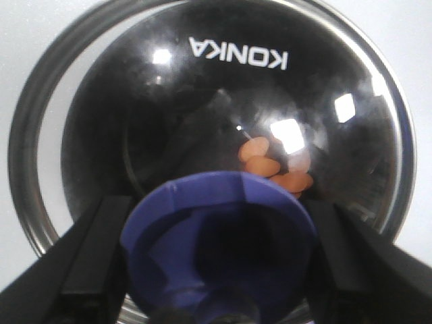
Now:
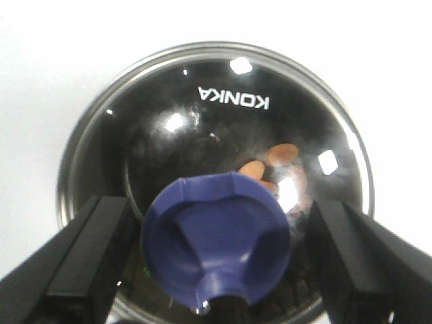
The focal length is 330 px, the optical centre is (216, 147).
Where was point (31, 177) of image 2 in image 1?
hidden
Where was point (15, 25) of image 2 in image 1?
out of view
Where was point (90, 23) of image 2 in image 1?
out of view
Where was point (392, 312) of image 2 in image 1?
on the gripper
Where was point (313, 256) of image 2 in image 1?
on the gripper
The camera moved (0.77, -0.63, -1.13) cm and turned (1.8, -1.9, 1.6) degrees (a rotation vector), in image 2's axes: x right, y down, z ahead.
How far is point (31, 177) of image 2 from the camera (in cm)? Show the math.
In image 1: hidden, so can't triangulate
Depth by eye ≈ 27.9 cm
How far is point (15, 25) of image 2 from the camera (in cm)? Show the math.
In image 1: out of view, so can't triangulate
Depth by eye ≈ 26.2 cm
